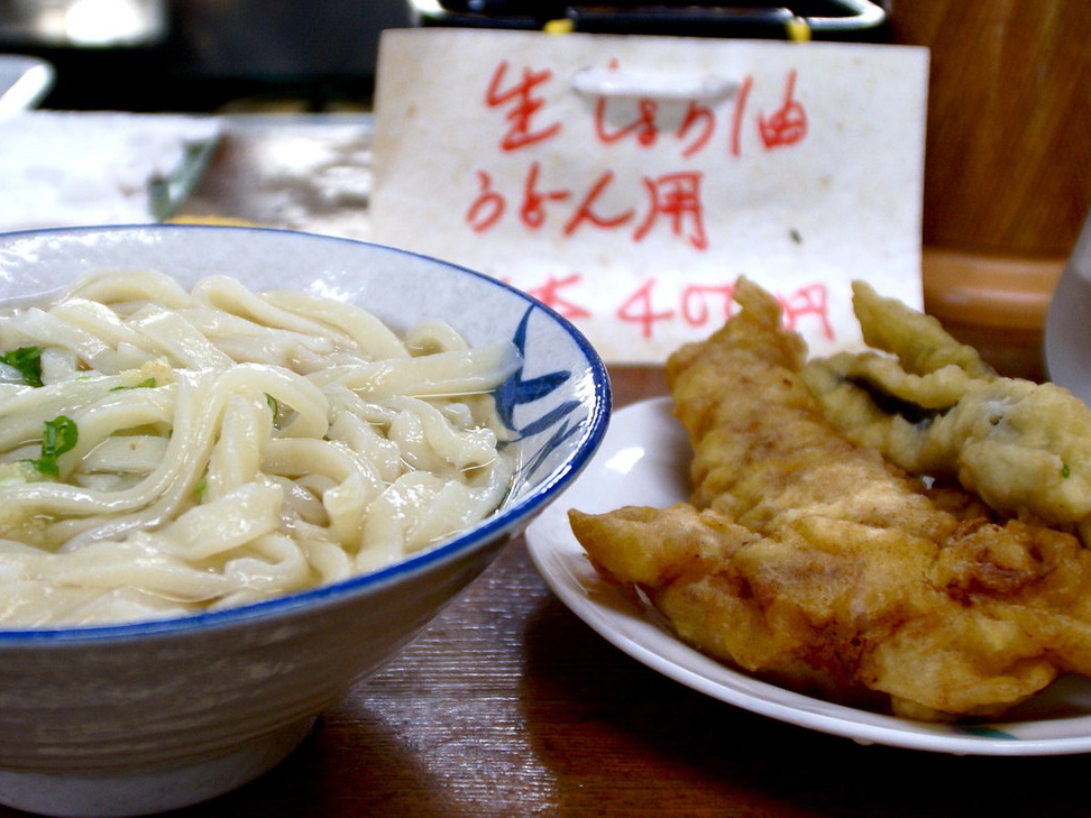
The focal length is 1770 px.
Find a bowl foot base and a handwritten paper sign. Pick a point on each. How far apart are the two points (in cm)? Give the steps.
Bowl foot base: at (129, 783), depth ≈ 38.0 cm
Handwritten paper sign: at (657, 174), depth ≈ 58.6 cm
Gap in the image plane ≈ 21.4 cm
Depth gap = 58.6 - 38.0 = 20.6 cm
Straight-line distance = √(gap in the image plane² + depth gap²) = √(21.4² + 20.6²) = 29.7 cm
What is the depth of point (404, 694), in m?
0.419
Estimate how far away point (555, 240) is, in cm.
59.3
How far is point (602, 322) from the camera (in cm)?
58.2
